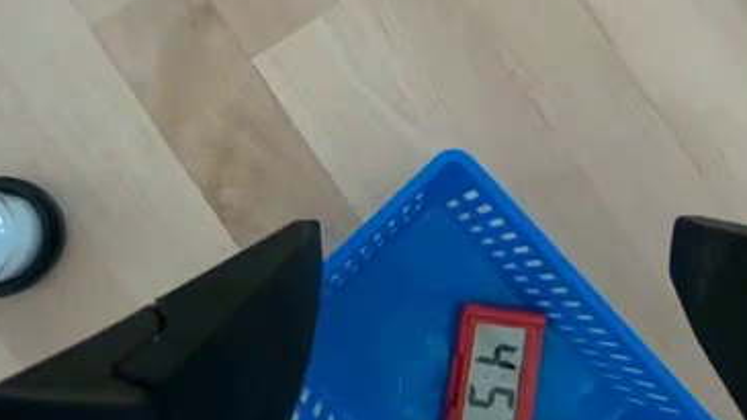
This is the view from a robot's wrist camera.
the red tag seen at (x=496, y=384) offset from the gripper tips along pointing direction: 4.8 in.
